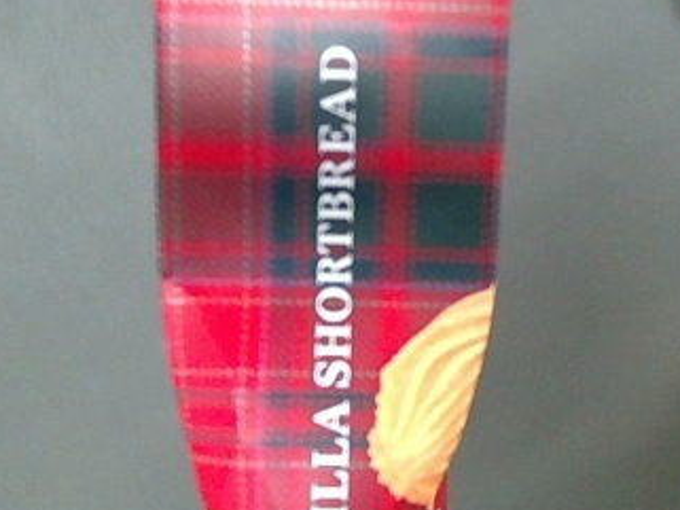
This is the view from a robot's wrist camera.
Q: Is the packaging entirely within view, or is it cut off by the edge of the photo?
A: The packaging is cut off by the edges of the photo.
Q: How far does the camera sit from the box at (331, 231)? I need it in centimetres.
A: 9.8 cm
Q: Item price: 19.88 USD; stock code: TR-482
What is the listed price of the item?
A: The listed price of the item is 19.88 USD.
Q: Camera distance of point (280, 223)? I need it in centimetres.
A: 9.8 cm
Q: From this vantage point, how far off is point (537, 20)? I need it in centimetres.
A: 51.2 cm
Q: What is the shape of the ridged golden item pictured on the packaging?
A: Curved, like a scalloped shell.
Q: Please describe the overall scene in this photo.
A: The photo shows a close view of a shortbread package with a red and dark tartan design. White lettering runs along its length, and a golden, ridged biscuit is pictured near the lower right. The background is plain grey.
